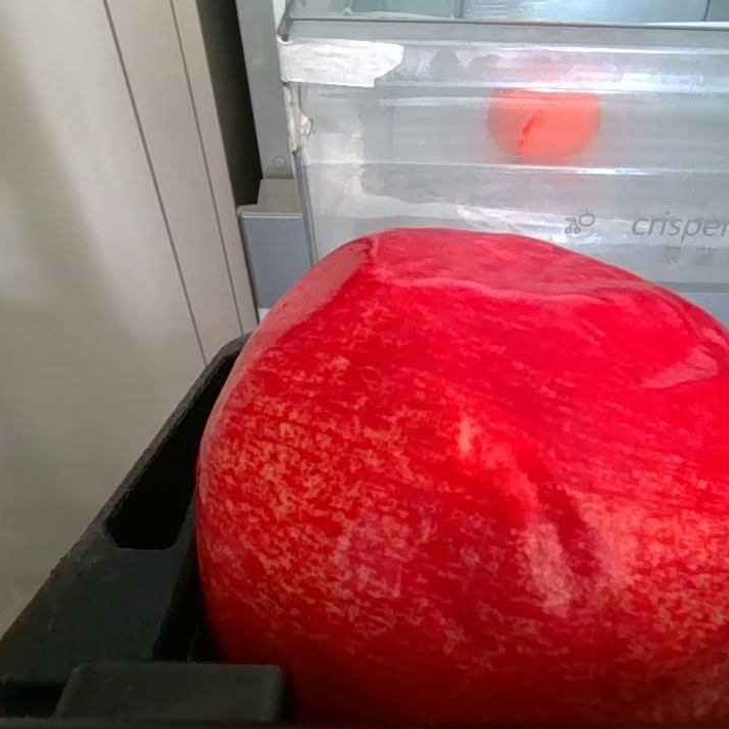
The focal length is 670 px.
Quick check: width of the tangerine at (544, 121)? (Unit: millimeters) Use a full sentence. Measured across, the tangerine at (544, 121) comes to 33 mm.
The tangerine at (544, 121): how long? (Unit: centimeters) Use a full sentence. Judging from the image, the tangerine at (544, 121) is about 5.4 cm long.
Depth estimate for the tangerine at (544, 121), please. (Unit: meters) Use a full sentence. The tangerine at (544, 121) lies at roughly 0.326 m from the camera.
